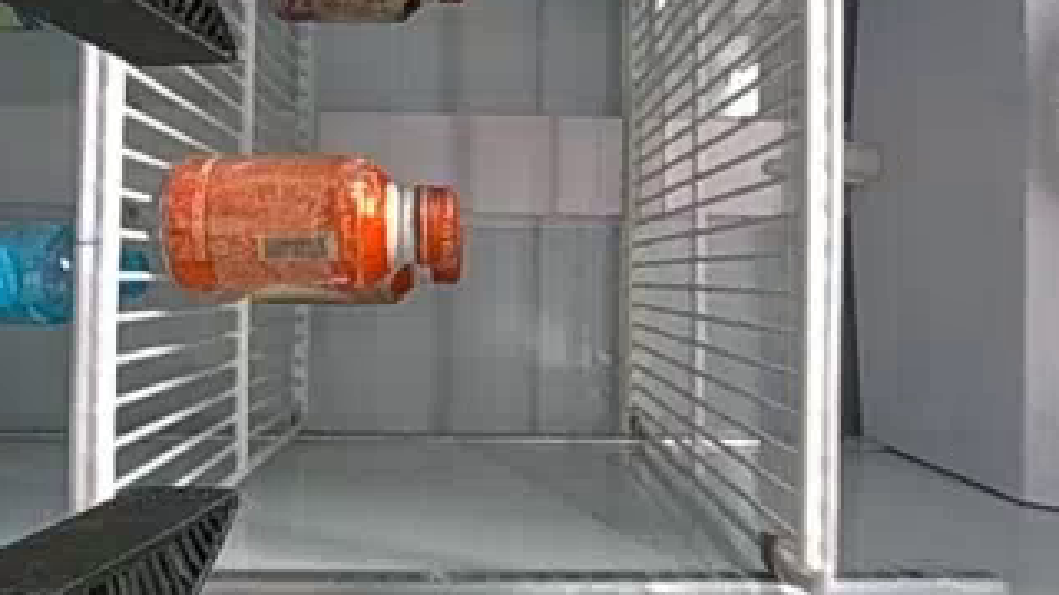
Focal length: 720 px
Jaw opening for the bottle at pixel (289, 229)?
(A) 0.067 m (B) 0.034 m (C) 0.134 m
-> (A)
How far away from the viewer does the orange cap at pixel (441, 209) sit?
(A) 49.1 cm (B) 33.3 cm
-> (B)
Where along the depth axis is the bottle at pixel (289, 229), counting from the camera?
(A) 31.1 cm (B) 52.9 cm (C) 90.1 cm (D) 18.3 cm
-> (A)
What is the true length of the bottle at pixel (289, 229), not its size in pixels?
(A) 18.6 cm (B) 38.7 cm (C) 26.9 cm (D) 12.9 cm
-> (D)
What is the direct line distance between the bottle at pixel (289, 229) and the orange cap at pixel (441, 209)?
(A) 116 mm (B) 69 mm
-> (B)
